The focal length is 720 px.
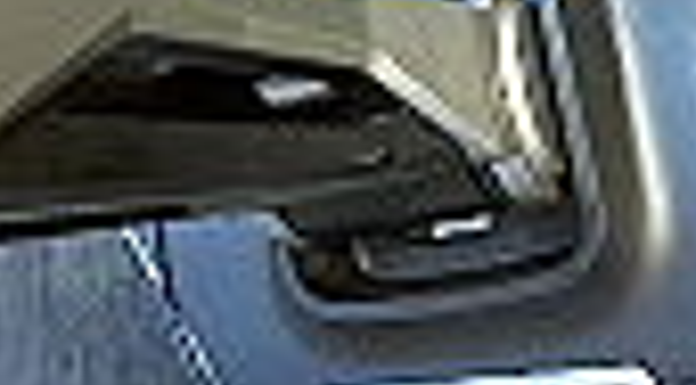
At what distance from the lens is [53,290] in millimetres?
1100

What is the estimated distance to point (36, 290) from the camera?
111.8 cm

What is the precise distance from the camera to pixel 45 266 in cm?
110.8

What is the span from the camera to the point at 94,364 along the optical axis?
1.060 m

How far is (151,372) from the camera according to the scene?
100.1 centimetres

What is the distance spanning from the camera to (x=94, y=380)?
106.1 centimetres
